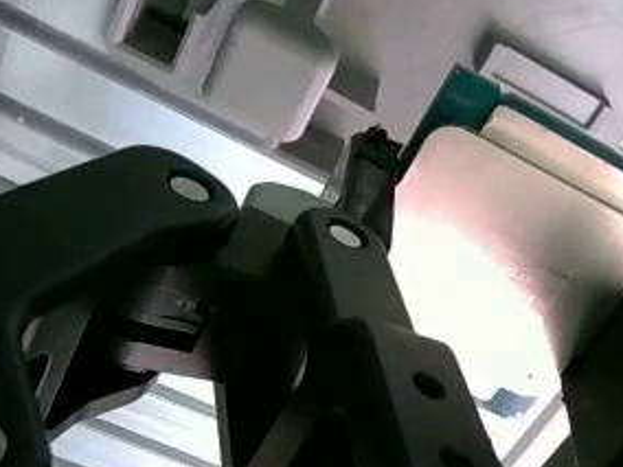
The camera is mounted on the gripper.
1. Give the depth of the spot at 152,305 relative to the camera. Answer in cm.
11.0 cm.
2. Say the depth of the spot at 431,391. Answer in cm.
9.1 cm.
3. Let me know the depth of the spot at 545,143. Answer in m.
0.154 m.
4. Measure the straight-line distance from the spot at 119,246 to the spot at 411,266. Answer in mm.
67 mm.
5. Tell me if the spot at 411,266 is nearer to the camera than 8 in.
Yep.
